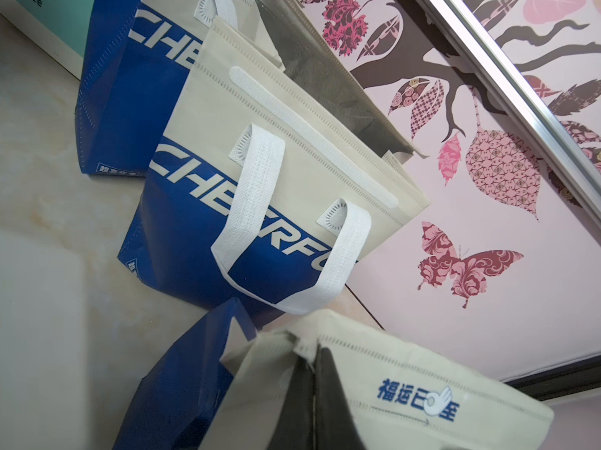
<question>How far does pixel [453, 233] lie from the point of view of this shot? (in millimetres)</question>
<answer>around 483 millimetres</answer>
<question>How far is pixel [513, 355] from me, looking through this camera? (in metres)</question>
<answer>around 0.517 metres</answer>
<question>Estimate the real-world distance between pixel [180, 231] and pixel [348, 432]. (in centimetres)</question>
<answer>around 21.8 centimetres</answer>
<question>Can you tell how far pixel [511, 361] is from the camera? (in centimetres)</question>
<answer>around 52.4 centimetres</answer>
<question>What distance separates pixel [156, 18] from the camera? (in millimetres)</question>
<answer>around 235 millimetres</answer>
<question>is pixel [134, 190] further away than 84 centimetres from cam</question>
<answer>no</answer>
